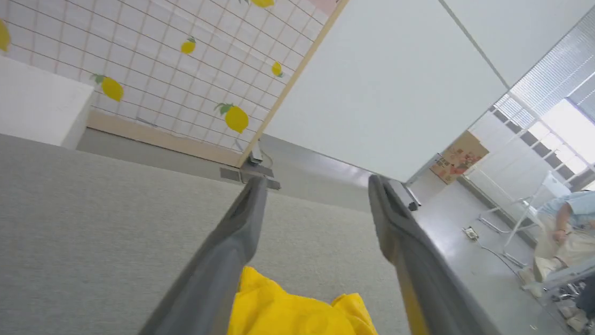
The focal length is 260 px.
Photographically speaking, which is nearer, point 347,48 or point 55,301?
point 55,301

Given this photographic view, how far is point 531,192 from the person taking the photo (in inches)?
102.77

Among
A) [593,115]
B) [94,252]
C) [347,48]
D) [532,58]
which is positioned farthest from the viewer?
[593,115]

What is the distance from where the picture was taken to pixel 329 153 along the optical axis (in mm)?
1350

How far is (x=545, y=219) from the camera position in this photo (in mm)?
1877

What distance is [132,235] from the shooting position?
0.264 m

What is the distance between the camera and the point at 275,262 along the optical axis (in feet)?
1.115

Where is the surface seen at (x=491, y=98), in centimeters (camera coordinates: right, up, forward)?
(105.9, 37.8, 136.5)

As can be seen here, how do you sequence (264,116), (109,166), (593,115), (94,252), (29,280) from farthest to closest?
(593,115), (264,116), (109,166), (94,252), (29,280)

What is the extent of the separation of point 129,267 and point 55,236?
0.066m

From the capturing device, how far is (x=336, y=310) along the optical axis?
12.69 inches

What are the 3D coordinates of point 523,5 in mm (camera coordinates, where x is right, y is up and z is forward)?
(944, 679, 1005)

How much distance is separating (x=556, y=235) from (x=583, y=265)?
0.243 m

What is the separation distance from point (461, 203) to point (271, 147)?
205.7 centimetres

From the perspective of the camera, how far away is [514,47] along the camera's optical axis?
1140 mm

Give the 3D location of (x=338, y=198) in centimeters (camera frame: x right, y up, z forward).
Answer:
(19.9, -15.0, 128.1)

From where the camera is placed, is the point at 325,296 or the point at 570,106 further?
the point at 570,106

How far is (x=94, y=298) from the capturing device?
20.9 centimetres

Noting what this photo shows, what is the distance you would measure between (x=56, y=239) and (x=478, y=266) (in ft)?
6.953

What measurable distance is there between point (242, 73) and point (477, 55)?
108.4 centimetres

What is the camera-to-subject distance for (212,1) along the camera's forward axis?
24.11 inches

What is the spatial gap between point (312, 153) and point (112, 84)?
93.2 cm
